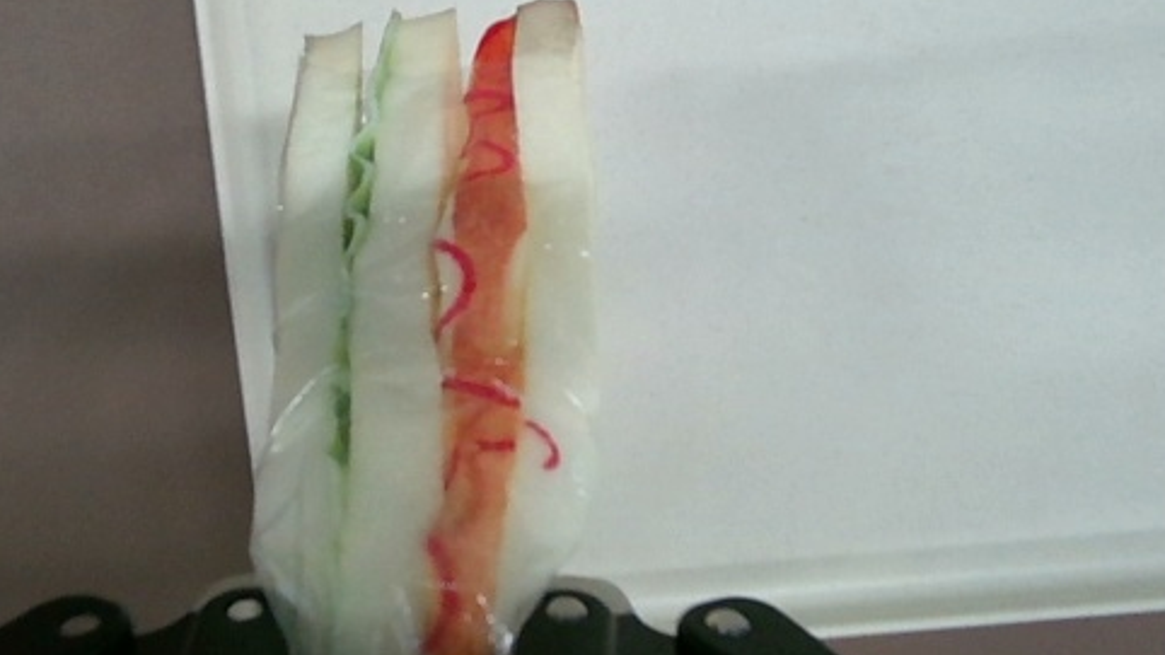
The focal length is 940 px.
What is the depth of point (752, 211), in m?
0.27
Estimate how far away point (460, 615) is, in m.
0.12
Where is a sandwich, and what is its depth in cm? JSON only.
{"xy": [433, 366], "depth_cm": 13.7}
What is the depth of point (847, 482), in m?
0.28
